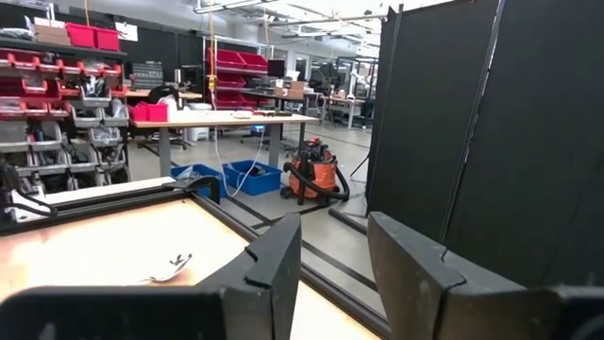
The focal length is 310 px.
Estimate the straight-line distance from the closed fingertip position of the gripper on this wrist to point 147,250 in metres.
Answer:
0.544

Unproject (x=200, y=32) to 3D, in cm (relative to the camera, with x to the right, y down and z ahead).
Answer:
(-166.9, -225.6, 492.5)

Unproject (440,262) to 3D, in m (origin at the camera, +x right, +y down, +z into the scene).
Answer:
(0.031, 0.020, 0.068)

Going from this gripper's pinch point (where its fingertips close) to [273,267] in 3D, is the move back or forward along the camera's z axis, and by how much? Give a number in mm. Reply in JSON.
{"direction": "back", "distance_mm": 44}

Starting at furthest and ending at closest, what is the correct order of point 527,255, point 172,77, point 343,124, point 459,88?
point 343,124
point 172,77
point 459,88
point 527,255

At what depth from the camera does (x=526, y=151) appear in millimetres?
1600

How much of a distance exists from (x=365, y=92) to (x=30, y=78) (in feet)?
16.043

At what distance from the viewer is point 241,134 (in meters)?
5.461

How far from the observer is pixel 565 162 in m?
1.451

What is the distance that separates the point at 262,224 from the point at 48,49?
1754 millimetres

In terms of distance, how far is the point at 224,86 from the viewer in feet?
14.853

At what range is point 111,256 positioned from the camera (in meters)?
0.525

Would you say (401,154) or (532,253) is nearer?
(532,253)

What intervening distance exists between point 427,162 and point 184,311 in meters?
2.349

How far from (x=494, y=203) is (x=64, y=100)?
2.684m

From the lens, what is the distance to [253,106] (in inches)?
183.20

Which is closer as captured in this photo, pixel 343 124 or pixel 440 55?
pixel 440 55

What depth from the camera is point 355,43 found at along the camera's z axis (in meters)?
5.648

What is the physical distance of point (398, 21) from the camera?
234.0 centimetres

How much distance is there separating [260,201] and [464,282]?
2.902m

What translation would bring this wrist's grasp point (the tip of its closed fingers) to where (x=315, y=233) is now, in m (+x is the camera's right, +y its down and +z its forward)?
(0.087, 0.471, 2.296)

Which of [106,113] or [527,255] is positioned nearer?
[527,255]

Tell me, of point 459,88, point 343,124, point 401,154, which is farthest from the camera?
point 343,124

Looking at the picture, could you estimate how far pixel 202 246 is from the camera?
0.583 m

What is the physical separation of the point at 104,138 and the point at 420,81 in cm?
220.9

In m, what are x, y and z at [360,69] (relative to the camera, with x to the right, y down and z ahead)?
(1.071, -1.894, 5.649)

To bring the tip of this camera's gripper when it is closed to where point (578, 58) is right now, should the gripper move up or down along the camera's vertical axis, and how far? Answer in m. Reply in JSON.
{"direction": "up", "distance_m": 0.535}
